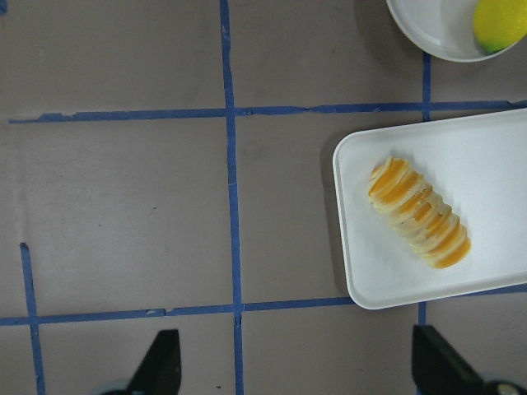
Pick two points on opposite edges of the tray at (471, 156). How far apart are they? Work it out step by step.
Actual size ≈ 22.4 cm
Edge pixels: (426, 123), (450, 296)
Apparent size = √((450 − 426)² + (296 − 123)²) = 175 px
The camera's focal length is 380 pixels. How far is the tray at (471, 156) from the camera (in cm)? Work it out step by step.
Depth = focal length × actual size / apparent size = 380 × 22.4 / 175 = 48.6 cm
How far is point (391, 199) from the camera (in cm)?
43.5
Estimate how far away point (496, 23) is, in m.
0.412
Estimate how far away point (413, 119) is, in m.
0.466
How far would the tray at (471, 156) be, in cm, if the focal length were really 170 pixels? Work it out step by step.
Depth = focal length × actual size / apparent size = 170 × 22.4 / 175 = 21.8 cm
